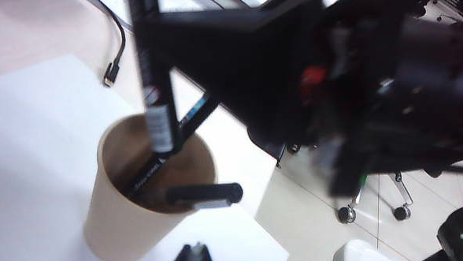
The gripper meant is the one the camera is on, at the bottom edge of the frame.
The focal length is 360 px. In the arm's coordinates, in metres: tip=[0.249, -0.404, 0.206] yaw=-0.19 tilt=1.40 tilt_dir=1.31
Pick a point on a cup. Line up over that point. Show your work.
Cup: pixel (131, 216)
Going straight down, the gripper lands: below the image
Error right in the image ≈ -0.009 m
Error up in the image ≈ 0.066 m
Image right, in the arm's axes = (cos(yaw), sin(yaw)) = (cos(-0.19), sin(-0.19)) = (0.982, -0.189)
Image up, in the arm's axes = (-sin(yaw), cos(yaw)) = (0.189, 0.982)
Move = error right × image right + error up × image up = -0.009 × (0.982, -0.189) + 0.066 × (0.189, 0.982) = (0.004, 0.067) m
Target = tip + move = (0.249, -0.404) + (0.004, 0.067) = (0.253, -0.337) m
Length of the move = √(0.004² + 0.067²) = 0.067 m
Lined up to begin with (within 0.02 m)? 0.067 ≥ 0.02, so no
